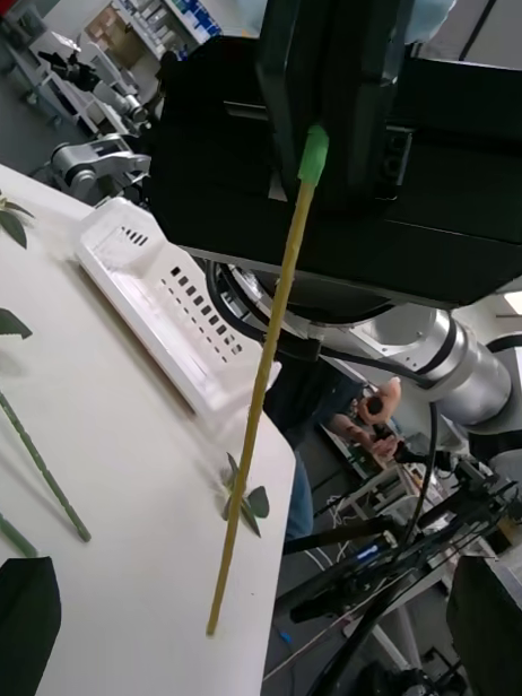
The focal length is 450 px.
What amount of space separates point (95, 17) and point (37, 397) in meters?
6.766

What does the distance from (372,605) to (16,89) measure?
5.237m

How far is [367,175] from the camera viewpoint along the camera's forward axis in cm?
11.1

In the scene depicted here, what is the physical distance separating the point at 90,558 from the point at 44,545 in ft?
0.132

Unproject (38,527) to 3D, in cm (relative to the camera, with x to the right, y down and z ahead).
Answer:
(-15.5, 12.5, 30.5)

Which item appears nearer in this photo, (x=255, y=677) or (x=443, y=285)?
(x=443, y=285)

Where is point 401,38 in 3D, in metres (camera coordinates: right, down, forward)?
(0.027, -0.059, 0.083)

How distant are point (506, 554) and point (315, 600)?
5.464 meters

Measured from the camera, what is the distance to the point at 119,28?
542.4cm

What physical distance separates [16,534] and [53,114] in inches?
217.82

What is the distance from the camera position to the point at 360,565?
111.2 cm

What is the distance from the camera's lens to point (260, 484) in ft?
2.351

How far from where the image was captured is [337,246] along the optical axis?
0.127m

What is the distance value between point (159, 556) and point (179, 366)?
0.291 m

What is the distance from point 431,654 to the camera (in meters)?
3.211

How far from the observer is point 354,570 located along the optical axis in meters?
1.107

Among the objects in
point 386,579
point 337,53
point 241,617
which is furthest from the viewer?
point 386,579

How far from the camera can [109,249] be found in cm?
74.3

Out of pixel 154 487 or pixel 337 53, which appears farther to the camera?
pixel 154 487

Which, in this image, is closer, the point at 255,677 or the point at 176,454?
the point at 255,677

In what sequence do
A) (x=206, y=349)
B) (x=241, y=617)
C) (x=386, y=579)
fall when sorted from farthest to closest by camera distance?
(x=386, y=579) > (x=206, y=349) > (x=241, y=617)

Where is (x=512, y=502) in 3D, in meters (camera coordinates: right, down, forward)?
(0.589, 0.362, 1.031)

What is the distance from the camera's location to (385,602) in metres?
1.195
